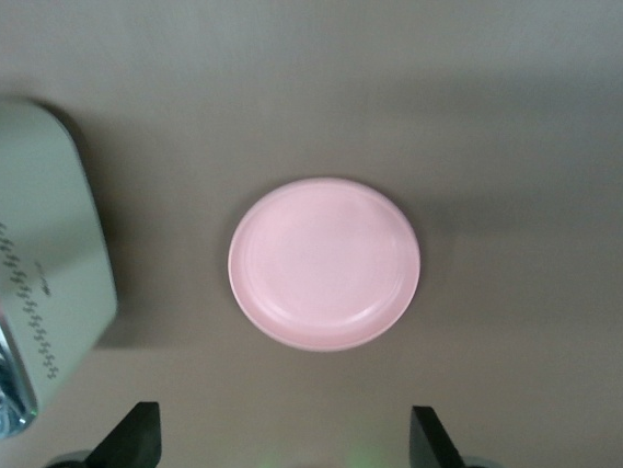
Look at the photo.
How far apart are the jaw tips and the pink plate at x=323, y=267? It measures 0.304 meters.
